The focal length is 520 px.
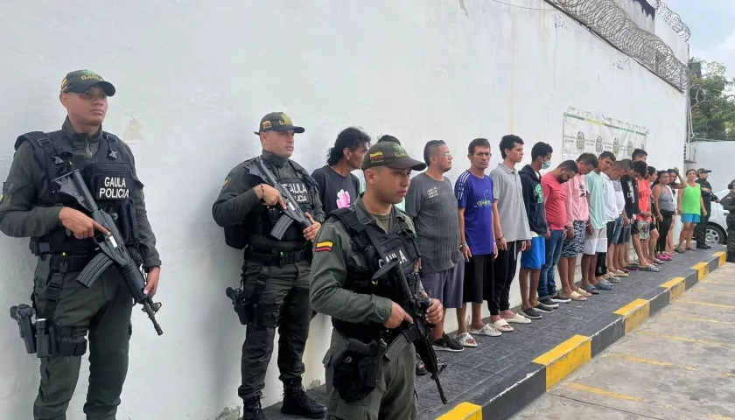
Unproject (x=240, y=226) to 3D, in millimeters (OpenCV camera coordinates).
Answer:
(-733, 93, 2988)

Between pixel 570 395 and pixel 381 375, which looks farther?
pixel 570 395

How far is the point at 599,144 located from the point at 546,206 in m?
3.21

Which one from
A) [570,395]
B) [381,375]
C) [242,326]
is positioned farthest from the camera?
[570,395]

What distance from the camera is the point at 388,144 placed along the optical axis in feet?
7.08

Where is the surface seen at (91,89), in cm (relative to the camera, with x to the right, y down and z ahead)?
(-117, -51, 220)

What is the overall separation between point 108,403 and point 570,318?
4702mm

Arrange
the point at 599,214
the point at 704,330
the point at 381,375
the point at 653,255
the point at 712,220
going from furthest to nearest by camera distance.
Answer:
the point at 712,220 → the point at 653,255 → the point at 599,214 → the point at 704,330 → the point at 381,375

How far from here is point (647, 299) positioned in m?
6.48

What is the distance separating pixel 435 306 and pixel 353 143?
5.39 feet

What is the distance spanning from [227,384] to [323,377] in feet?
2.68

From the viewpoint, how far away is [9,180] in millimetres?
2105

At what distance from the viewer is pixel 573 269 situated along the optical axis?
261 inches

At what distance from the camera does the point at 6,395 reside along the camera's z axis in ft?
7.47

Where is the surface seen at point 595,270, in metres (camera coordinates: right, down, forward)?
(3.19, 0.85, 7.26)

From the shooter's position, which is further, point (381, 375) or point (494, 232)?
point (494, 232)

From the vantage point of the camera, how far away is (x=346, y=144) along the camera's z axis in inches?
139

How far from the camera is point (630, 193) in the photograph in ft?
26.0

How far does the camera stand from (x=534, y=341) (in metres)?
4.79

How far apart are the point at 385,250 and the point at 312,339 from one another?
1880mm

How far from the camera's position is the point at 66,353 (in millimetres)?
2121

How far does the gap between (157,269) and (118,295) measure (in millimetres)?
202

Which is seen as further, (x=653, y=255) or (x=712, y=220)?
(x=712, y=220)
